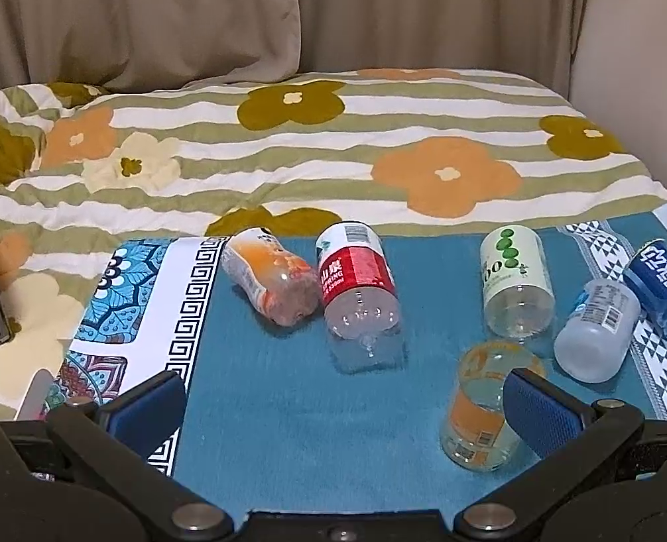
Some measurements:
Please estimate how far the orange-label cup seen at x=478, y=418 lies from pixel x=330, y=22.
1.382 m
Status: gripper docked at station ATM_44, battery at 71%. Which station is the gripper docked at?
Station ATM_44
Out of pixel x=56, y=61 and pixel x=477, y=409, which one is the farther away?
pixel x=56, y=61
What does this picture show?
A robot gripper is over a bed where several plastic bottles and containers lie on a teal cloth with patterned borders.
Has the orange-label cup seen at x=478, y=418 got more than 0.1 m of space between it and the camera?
yes
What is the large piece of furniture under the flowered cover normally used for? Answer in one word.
Sleeping
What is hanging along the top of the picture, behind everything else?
A brown curtain
